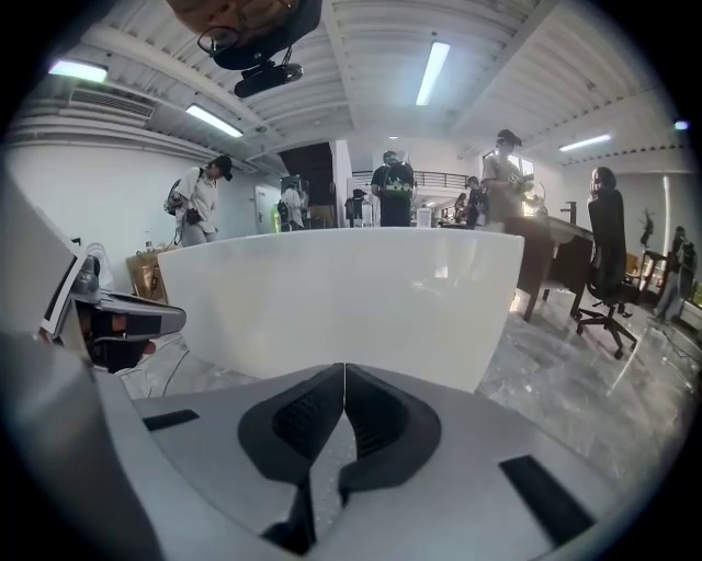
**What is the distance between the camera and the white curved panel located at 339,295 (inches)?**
Close to 15.7 in.

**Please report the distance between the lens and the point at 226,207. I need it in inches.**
About 132.5 in.

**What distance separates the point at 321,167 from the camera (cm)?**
365.5 cm or so.

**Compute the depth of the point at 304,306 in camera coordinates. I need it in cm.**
42.8 cm or so.

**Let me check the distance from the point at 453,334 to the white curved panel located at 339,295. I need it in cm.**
approx 31.5 cm

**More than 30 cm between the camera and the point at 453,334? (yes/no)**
yes

